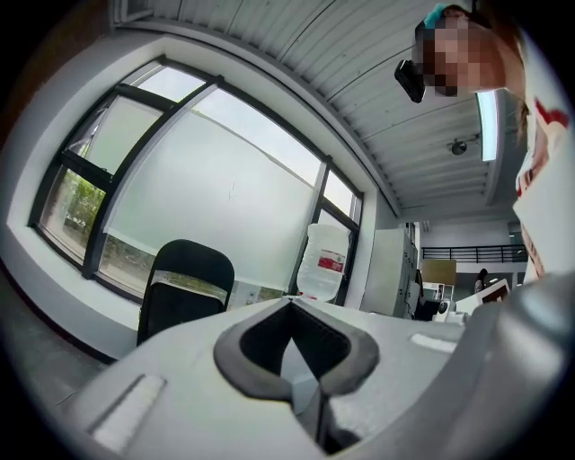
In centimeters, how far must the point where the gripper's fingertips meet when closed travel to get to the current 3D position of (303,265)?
67.3

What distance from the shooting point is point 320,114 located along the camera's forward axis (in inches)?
48.29

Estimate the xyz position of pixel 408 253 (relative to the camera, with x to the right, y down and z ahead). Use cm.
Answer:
(155.8, 30.6, 141.1)

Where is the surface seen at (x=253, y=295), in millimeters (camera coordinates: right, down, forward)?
(-352, 665, 1289)

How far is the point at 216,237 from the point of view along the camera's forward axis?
0.97 m

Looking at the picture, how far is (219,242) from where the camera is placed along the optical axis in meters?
0.98

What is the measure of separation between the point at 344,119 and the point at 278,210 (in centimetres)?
141.8

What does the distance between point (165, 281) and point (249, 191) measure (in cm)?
89.6

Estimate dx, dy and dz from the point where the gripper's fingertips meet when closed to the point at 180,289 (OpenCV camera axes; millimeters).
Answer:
(-523, 230, 406)

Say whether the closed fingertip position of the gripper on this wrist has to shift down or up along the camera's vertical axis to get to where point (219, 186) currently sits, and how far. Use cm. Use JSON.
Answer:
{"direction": "up", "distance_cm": 40.8}

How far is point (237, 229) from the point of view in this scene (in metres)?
1.06

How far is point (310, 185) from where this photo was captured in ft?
4.99

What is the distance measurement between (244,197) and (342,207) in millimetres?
1451

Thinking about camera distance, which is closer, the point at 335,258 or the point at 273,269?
the point at 335,258

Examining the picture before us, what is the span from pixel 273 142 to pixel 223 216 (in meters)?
0.95

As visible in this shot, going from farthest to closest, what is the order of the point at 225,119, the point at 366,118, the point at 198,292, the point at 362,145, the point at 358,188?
the point at 358,188 > the point at 362,145 > the point at 366,118 > the point at 225,119 > the point at 198,292

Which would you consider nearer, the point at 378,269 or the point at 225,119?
the point at 225,119

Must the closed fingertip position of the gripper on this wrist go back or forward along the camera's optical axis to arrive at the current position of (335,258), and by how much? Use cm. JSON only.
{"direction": "forward", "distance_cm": 58.7}

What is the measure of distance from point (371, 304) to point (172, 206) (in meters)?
2.15

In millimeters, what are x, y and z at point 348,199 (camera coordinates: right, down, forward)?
(960, -503, 2042)

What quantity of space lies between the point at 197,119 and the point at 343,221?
6.540ft

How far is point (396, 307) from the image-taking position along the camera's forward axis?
1.17 metres

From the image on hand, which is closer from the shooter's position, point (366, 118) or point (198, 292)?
point (198, 292)

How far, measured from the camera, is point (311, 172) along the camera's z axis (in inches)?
61.19

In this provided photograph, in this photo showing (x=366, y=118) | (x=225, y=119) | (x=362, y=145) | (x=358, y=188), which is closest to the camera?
(x=225, y=119)

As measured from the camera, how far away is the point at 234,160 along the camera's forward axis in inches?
41.84

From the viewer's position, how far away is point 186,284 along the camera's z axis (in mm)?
559
